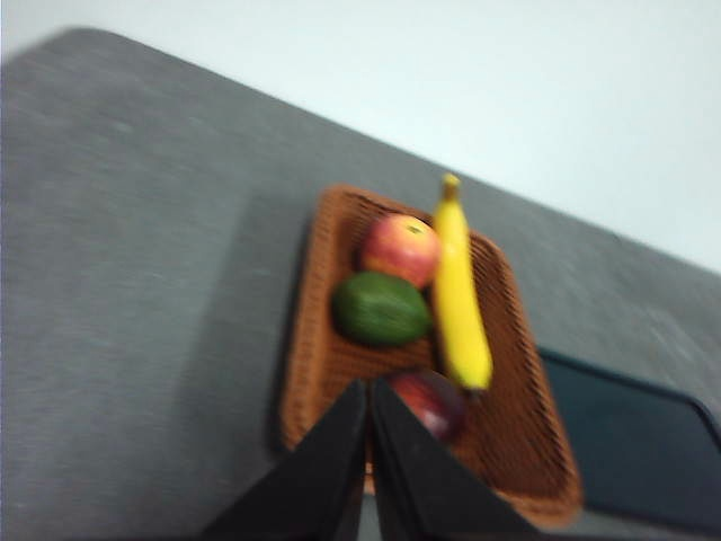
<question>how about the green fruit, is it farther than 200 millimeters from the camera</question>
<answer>Yes.</answer>
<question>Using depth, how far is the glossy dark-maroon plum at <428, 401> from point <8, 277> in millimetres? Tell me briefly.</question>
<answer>The glossy dark-maroon plum at <428, 401> and point <8, 277> are 284 millimeters apart.</answer>
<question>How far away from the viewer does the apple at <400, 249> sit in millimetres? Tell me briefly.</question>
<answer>Along the camera's viewing axis, the apple at <400, 249> is 420 millimeters out.</answer>
